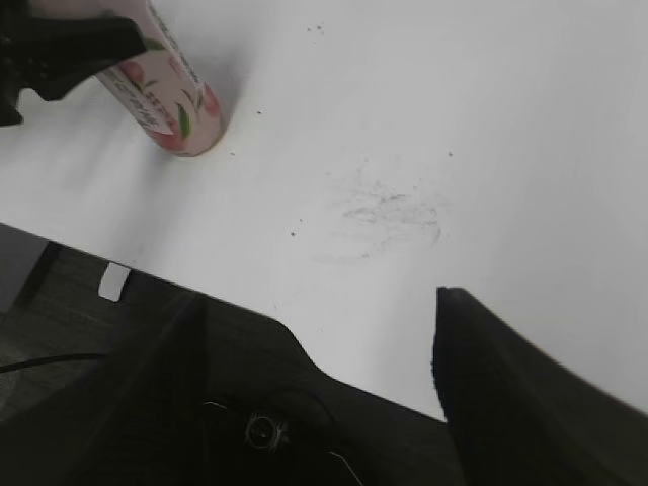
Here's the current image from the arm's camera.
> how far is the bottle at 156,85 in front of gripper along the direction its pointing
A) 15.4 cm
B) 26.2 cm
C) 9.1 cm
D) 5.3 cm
B)
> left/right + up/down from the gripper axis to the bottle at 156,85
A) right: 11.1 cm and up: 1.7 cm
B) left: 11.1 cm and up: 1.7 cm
B)
